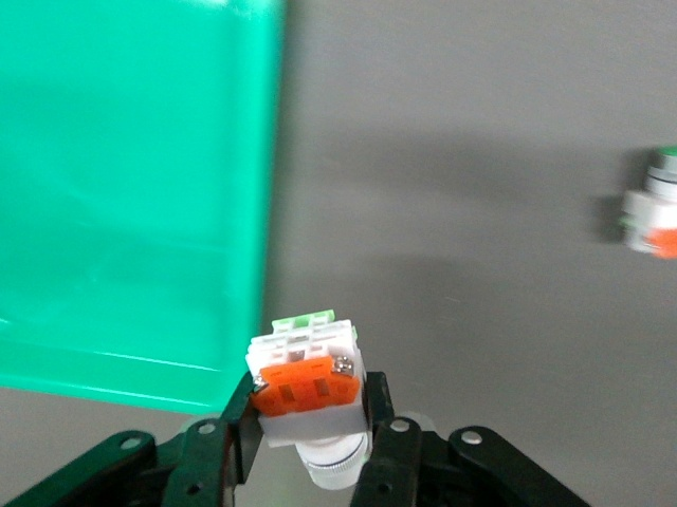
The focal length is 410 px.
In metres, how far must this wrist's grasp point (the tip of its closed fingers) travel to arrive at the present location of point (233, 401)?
0.041

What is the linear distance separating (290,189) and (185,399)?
18.9 centimetres

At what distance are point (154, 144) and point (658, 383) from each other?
417mm

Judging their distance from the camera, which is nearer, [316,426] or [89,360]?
[316,426]

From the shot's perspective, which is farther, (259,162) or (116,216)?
(116,216)

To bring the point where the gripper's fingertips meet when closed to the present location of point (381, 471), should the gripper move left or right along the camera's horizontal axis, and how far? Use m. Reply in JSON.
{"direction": "right", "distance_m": 0.019}

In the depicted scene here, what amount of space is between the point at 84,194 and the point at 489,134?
0.878 feet

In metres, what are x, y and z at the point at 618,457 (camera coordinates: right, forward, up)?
(0.251, 0.369, -0.182)

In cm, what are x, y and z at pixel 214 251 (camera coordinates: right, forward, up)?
(-9.1, 29.1, 0.4)

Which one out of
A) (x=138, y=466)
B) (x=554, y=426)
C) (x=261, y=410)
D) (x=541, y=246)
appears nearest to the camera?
(x=138, y=466)

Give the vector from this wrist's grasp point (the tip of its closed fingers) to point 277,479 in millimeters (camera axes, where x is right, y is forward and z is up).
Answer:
(-54, 243, -159)

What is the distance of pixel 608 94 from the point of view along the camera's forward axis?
232mm

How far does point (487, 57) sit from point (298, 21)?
0.106 meters

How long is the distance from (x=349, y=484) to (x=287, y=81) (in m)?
0.209

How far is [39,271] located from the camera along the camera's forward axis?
12.11 inches

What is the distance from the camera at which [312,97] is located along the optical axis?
24.1 cm

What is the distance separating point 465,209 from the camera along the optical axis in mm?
268

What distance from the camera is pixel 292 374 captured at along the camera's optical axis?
0.134 m

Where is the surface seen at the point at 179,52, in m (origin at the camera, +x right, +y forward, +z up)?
(-0.093, 0.233, 0.118)

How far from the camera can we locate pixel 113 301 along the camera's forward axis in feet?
1.039

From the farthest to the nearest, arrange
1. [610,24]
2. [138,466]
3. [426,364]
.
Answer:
[426,364], [610,24], [138,466]

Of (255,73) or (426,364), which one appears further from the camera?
(426,364)

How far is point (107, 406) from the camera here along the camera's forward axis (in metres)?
0.372

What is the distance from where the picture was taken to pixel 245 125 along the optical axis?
0.229 m

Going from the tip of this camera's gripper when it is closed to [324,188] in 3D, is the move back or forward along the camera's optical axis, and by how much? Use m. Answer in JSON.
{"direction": "forward", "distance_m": 0.102}

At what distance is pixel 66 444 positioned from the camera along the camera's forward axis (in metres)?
0.400

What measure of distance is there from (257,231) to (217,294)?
7.4cm
